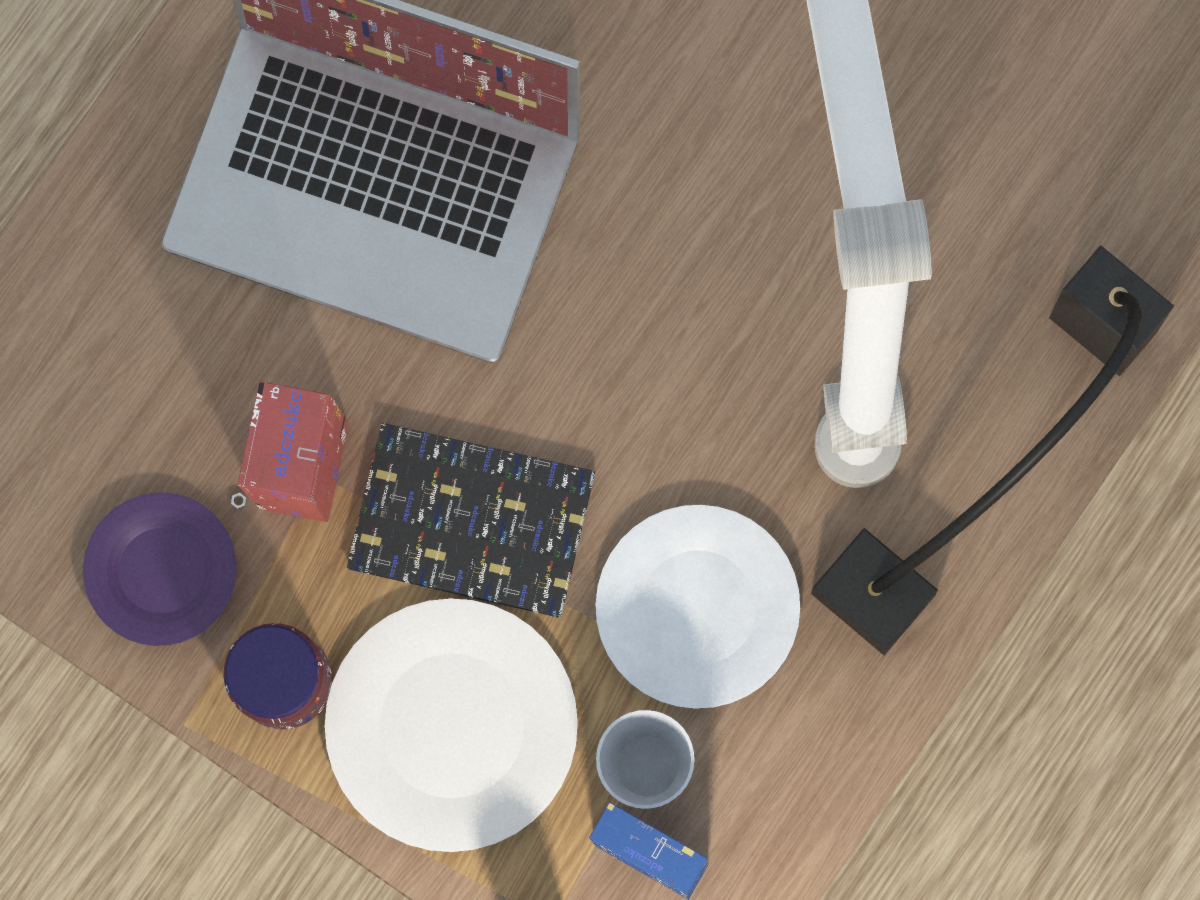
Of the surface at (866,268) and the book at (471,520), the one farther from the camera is the book at (471,520).
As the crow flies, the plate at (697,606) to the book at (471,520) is 0.7 ft.
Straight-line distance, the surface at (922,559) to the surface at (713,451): 0.8 ft.
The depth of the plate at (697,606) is 11.8 ft.
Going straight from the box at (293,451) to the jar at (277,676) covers 0.7 ft.
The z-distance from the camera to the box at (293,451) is 11.3 ft.
